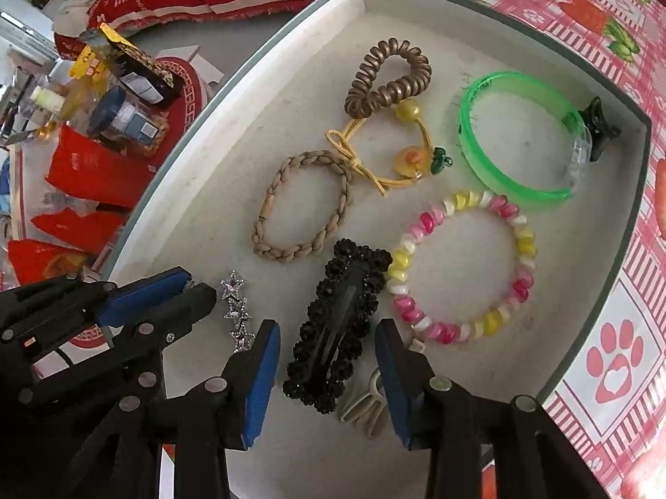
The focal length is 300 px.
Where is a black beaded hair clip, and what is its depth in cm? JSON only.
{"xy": [327, 348], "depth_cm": 12.6}
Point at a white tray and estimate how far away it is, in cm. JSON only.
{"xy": [324, 487], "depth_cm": 12.3}
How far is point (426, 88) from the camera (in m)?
0.14
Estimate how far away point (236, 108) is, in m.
0.16
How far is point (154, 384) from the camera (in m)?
0.08
